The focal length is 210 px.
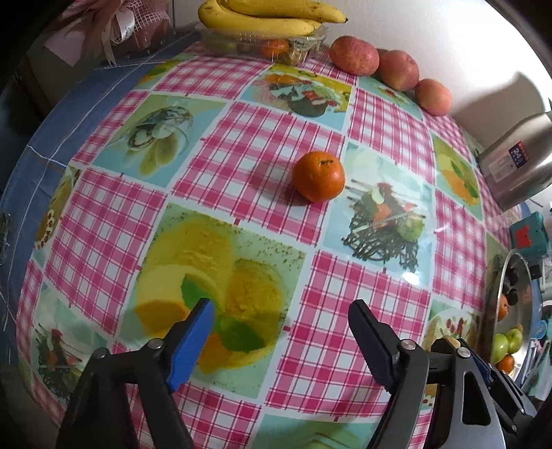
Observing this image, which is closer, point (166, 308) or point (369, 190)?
point (166, 308)

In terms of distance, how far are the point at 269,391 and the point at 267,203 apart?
0.460 feet

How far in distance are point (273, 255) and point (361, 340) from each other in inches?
3.34

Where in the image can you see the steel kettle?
(517,165)

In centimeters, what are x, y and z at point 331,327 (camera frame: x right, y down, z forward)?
(3.7, 6.1, 14.3)

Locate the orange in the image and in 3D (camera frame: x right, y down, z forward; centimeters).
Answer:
[319, 176], at (2.7, -4.6, 13.9)

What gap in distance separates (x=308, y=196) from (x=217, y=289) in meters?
0.093

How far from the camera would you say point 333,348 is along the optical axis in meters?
0.139

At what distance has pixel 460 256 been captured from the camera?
0.582 feet

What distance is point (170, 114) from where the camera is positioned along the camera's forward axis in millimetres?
174

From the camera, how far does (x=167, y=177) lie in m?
0.155

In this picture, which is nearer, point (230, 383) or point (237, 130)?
point (230, 383)

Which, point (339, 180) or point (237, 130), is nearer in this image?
point (339, 180)

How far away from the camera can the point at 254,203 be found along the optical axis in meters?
0.159

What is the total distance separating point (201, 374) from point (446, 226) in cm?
27.5

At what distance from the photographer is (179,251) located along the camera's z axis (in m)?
0.142

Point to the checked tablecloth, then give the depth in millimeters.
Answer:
[241, 145], 173 millimeters

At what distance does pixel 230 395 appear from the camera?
118 millimetres

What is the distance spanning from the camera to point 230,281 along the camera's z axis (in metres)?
0.142

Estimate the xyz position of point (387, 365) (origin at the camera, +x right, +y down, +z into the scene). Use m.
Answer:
(0.041, 0.047, 0.063)
